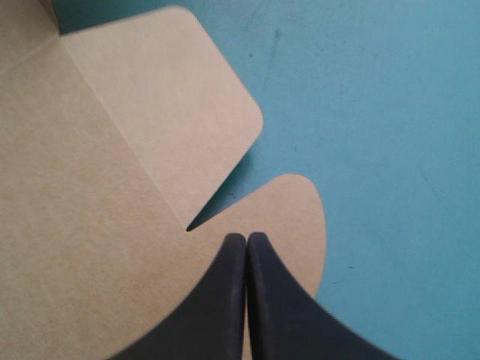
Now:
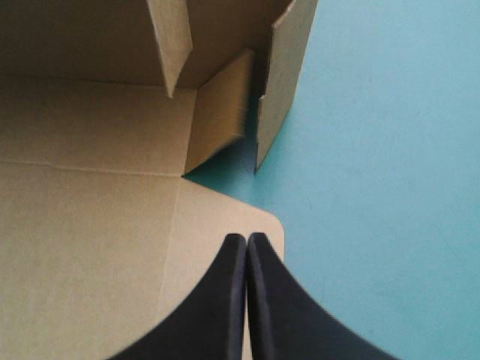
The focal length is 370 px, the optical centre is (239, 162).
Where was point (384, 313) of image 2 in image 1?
[364, 251]
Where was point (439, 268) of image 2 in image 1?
[419, 209]
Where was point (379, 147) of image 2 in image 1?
[367, 89]
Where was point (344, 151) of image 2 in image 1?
[331, 94]
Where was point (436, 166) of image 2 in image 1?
[423, 109]
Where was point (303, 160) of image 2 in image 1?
[289, 102]
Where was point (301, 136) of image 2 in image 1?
[287, 77]
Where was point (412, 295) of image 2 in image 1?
[392, 234]
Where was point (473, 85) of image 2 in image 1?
[466, 27]
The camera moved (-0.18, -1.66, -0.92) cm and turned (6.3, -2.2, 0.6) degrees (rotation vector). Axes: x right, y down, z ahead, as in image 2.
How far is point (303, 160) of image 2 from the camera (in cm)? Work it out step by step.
In image 1: (289, 102)
Lens distortion: small
Without the rotation = (289, 102) rotated by (-6.3, 2.2, -0.6) degrees = (302, 142)
Parallax in y = 142 - 160 = -18 px
Pixels from centre = 142 - 162 = -20 px
Depth = (focal length × move down - pixels from centre × move ahead) / parallax = (370 × (-1.66) - (-20) × (-0.92)) / (-18) = (-614.2 - 18.4) / (-18) = -632.6 / (-18) = 35.1 cm
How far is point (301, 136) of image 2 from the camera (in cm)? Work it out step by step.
In image 1: (287, 77)
Lens distortion: small
Without the rotation = (287, 77) rotated by (-6.3, 2.2, -0.6) degrees = (300, 118)
Parallax in y = 118 - 136 = -18 px
Pixels from centre = 118 - 162 = -44 px
Depth = (focal length × move down - pixels from centre × move ahead) / parallax = (370 × (-1.66) - (-44) × (-0.92)) / (-18) = (-614.2 - 40.48) / (-18) = -654.68 / (-18) = 36.4 cm
